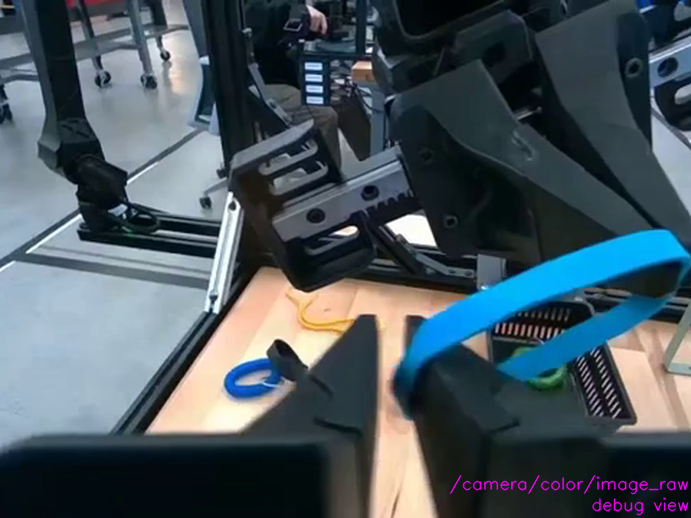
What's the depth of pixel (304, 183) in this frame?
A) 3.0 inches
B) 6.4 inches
B) 6.4 inches
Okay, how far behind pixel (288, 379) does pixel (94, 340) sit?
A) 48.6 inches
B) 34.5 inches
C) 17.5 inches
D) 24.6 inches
A) 48.6 inches
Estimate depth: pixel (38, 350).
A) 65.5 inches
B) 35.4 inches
A) 65.5 inches
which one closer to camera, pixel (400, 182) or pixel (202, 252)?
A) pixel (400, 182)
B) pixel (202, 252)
A) pixel (400, 182)
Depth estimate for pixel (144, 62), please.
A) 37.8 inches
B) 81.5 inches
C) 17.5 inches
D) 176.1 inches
D) 176.1 inches
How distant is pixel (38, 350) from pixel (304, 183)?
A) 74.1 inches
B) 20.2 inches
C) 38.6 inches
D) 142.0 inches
A) 74.1 inches
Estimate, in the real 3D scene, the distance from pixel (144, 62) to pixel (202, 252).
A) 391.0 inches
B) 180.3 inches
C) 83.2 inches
B) 180.3 inches
